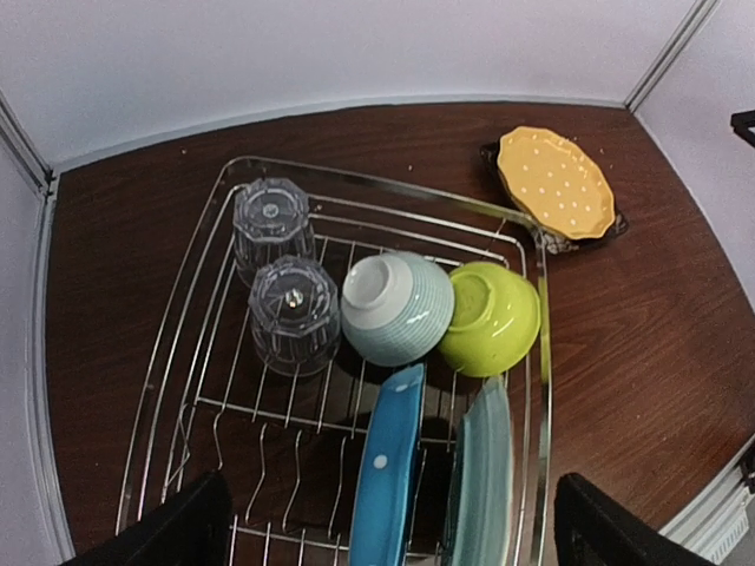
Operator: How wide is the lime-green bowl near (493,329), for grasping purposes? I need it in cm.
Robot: 7.7 cm
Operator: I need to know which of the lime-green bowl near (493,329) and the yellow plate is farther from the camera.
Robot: the yellow plate
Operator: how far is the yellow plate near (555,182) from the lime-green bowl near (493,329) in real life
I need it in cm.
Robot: 30.7 cm
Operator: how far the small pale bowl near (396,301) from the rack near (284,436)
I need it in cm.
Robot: 16.9 cm
